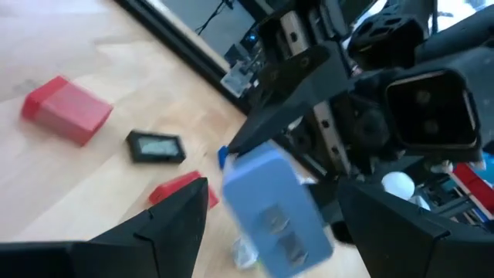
Project the fingertip-to-red block vector onto the approach axis: how long is it? Answer in a sentence.
Answer: Moving straight along its axis, the tool tip reaches the level of the red block after 12.0 centimeters.
which direction should the robot hand go, and how much, to face the red block straight on
Answer in a sentence.
Answer: To point right at the red block, I need to shift 17.3 centimeters to the left and 0.6 centimeters up.
